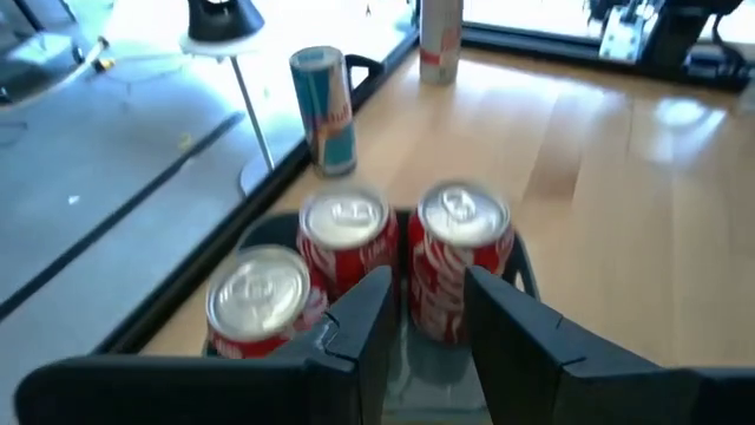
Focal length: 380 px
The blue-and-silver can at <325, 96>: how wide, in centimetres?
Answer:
5.1 cm
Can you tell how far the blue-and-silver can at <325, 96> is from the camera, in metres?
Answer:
About 0.363 m.
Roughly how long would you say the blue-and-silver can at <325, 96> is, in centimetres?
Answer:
It's about 13.4 cm long.
